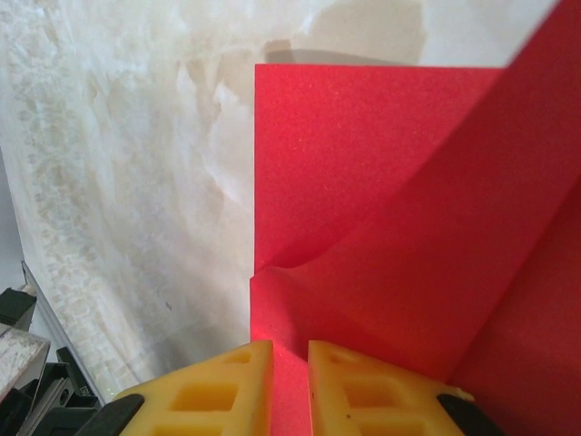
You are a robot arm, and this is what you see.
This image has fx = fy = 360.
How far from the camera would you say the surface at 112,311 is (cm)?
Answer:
It's about 22.7 cm away.
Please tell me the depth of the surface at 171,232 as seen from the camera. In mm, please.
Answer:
Close to 141 mm.
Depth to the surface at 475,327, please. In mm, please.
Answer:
61 mm or so.
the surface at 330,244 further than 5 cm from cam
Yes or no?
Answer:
yes
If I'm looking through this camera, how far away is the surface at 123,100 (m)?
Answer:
Its depth is about 0.148 m.
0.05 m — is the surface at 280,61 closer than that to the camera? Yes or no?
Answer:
no
